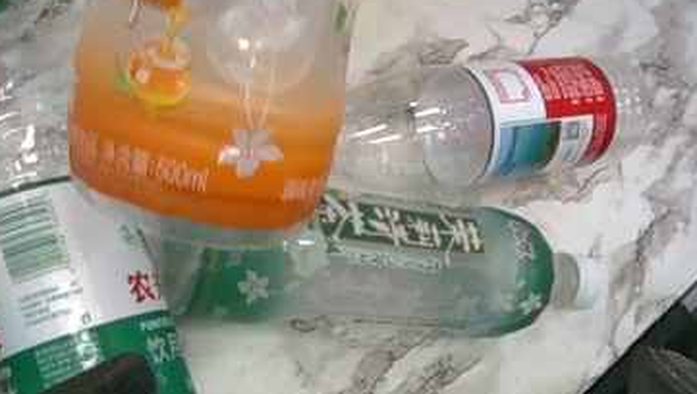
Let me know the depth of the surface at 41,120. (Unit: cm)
37.1 centimetres
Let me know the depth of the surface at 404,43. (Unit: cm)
47.7 centimetres
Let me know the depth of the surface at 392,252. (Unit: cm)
35.7 centimetres
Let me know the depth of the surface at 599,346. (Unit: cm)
47.8 centimetres
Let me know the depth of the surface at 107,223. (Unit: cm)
30.8 centimetres
